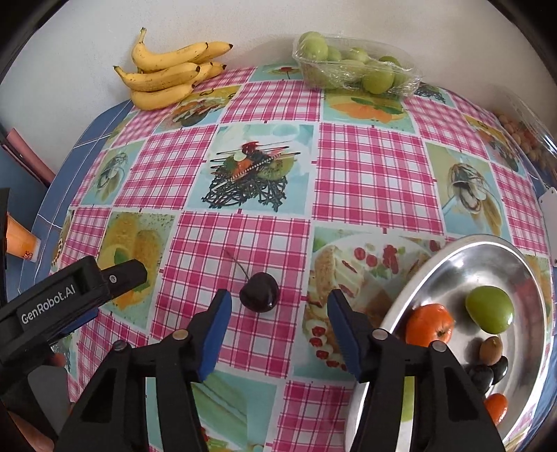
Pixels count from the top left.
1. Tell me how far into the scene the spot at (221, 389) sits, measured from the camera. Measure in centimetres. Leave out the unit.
12.9
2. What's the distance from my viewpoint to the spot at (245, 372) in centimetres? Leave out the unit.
13.4
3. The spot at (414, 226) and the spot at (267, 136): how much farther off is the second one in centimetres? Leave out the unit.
5.9
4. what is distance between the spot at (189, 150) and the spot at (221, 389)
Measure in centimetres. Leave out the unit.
25.2
